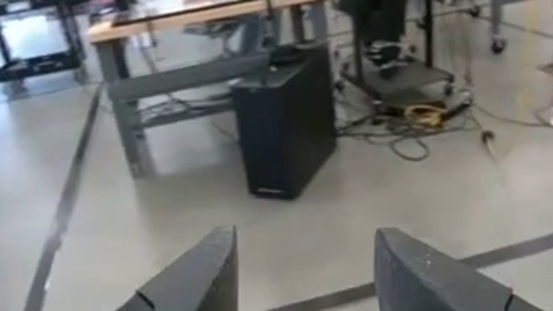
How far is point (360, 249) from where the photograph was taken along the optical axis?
82.68 inches

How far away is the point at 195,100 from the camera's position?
3.180 meters

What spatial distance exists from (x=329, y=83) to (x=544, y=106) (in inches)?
50.32

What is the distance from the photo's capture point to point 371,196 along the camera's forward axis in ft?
8.045

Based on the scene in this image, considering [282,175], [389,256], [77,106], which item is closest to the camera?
[389,256]

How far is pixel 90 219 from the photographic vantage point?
261.2 cm

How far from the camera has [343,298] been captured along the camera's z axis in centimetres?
185.2

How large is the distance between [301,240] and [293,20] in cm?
145.0

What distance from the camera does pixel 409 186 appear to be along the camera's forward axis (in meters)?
2.480

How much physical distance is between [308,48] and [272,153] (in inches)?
25.45

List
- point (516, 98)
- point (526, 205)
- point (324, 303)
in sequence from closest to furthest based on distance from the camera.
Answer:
point (324, 303), point (526, 205), point (516, 98)

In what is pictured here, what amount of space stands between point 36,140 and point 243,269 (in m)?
2.367

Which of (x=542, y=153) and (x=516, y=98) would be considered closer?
(x=542, y=153)

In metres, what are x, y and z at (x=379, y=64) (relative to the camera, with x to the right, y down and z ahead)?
(0.680, -0.602, 3.511)

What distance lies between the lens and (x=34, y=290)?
2.132 metres

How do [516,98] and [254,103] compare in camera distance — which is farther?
[516,98]

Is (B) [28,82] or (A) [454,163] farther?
(B) [28,82]

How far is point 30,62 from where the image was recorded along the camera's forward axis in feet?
15.671

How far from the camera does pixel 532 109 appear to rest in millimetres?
3027

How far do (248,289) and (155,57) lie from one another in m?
1.783

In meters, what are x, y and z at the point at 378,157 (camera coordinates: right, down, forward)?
(0.532, 0.009, 2.795)

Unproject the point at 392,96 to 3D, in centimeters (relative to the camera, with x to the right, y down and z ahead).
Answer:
(73.5, -37.1, 337.2)

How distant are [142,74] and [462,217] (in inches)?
75.83
